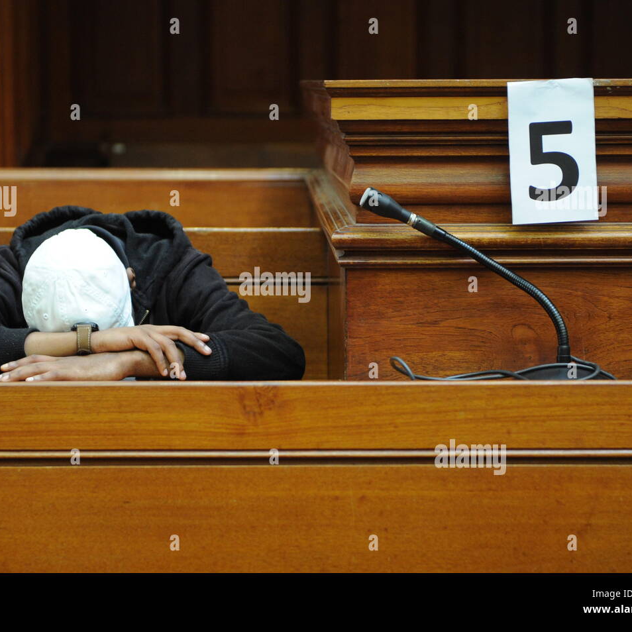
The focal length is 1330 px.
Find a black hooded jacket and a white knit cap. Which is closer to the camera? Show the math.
Black hooded jacket: pixel (154, 302), depth: about 230.8 cm
White knit cap: pixel (76, 284), depth: about 206.7 cm
Compare the depths: 206.7 < 230.8
Closer to the camera: white knit cap
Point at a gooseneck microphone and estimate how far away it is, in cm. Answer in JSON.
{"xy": [495, 266], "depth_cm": 201.2}
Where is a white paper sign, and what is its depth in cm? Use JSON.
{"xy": [551, 150], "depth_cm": 203.0}
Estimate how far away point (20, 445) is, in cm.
180.9
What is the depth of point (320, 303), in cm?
252.5
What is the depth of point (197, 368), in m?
2.059
